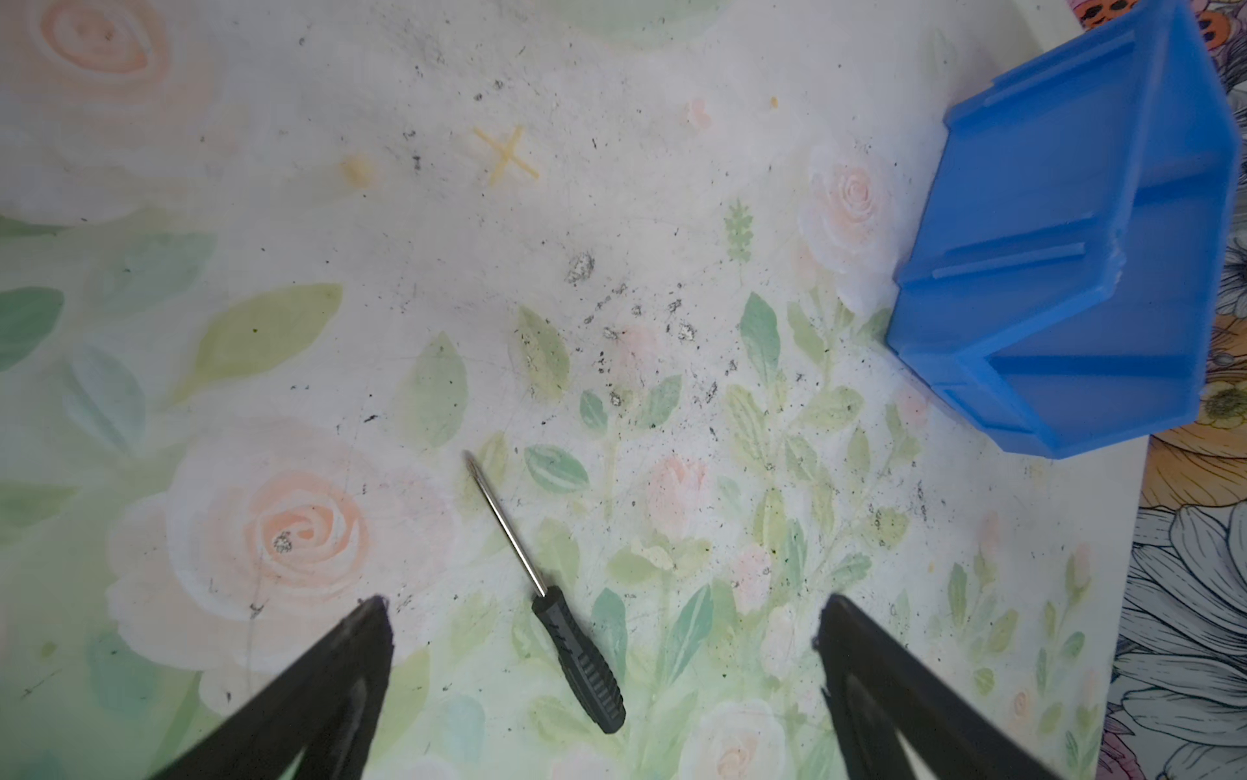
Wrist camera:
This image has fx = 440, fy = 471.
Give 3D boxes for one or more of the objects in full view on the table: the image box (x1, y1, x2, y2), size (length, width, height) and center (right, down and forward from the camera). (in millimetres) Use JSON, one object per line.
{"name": "black screwdriver", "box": [465, 452, 626, 734], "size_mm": [140, 18, 18], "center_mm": [-37, 92, 208]}

